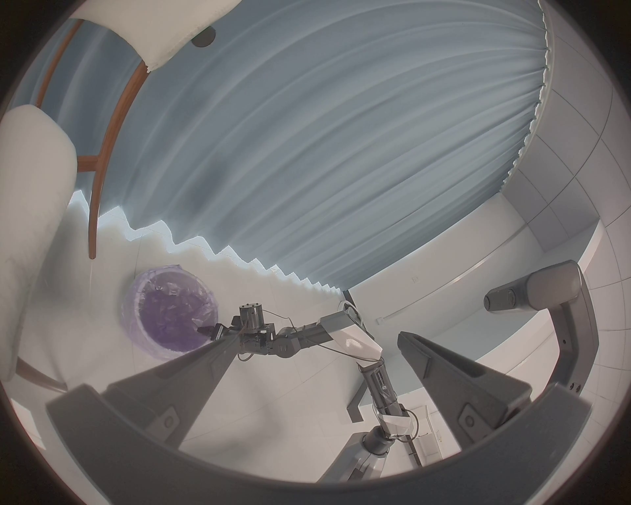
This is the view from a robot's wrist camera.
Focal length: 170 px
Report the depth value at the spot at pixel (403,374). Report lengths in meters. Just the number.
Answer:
1.163
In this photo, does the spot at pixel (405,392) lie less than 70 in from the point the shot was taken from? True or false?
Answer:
true
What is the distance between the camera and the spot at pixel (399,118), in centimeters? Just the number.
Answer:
51.0
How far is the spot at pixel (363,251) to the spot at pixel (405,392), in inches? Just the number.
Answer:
44.9
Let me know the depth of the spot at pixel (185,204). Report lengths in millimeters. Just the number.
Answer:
556
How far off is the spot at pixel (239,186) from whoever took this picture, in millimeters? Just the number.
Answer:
617
